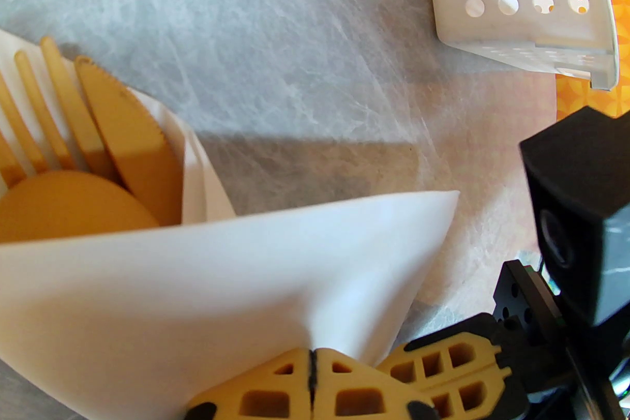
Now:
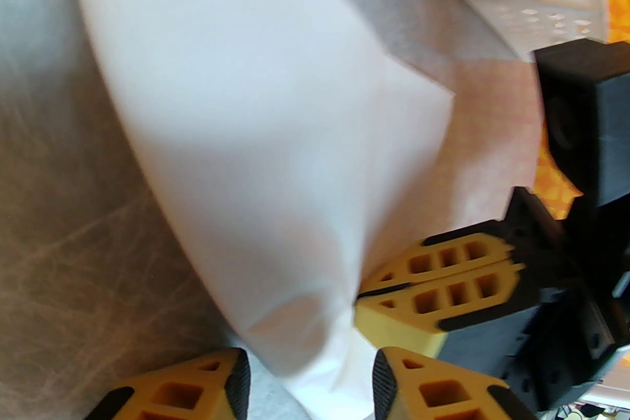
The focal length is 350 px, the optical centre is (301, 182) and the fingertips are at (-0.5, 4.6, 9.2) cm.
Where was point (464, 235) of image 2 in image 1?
[448, 336]
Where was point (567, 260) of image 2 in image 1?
[561, 350]
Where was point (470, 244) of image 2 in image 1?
[455, 346]
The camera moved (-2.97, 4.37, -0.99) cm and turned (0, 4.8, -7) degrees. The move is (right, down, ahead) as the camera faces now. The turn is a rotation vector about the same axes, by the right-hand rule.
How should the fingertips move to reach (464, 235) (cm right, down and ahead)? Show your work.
Match in image 1: (448, 336)
Lens distortion: too large to triangulate
Depth by eye ~ 13.4 cm
Right of the camera ~ 6.9 cm
Down from the camera ~ 2.2 cm
Offset = (right, down, depth) - fingertips = (6.9, 2.2, 13.4) - (-0.5, 4.6, 9.2) = (7.4, -2.4, 4.2) cm
Would closing now pinch that exact spot? no
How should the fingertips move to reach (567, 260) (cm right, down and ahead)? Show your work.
Match in image 1: (561, 350)
Lens distortion: too large to triangulate
Depth by eye ~ 10.3 cm
Right of the camera ~ 10.6 cm
Down from the camera ~ 3.1 cm
Offset = (right, down, depth) - fingertips = (10.6, 3.1, 10.3) - (-0.5, 4.6, 9.2) = (11.1, -1.5, 1.1) cm
Would closing now pinch that exact spot? no
